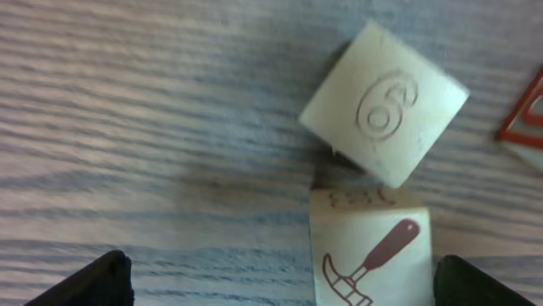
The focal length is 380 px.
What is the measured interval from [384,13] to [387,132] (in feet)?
0.151

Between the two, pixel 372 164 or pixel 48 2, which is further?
pixel 48 2

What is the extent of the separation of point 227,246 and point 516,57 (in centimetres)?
11.0

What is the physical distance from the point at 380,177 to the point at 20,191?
4.77 inches

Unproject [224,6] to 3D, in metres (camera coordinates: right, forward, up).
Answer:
(-0.015, 0.117, 0.046)

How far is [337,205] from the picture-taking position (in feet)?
0.340

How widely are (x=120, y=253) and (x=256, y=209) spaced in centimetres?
4.6

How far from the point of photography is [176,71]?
12.2cm

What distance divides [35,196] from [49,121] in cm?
2.7

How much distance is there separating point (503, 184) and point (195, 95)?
0.338ft

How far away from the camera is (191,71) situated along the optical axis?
4.79 inches

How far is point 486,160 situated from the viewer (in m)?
0.115

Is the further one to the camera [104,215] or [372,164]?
[104,215]

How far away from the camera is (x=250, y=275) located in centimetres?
13.0

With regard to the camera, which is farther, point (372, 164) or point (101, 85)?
point (101, 85)

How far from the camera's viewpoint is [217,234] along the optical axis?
12.9 cm

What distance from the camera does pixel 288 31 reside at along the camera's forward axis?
4.58 inches

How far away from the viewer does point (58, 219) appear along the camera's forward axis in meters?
0.134

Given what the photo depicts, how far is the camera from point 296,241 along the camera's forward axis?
126mm

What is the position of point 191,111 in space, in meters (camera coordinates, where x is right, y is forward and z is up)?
(-0.026, 0.124, 0.013)

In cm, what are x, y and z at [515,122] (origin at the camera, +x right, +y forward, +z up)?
(7.4, 10.8, 0.9)
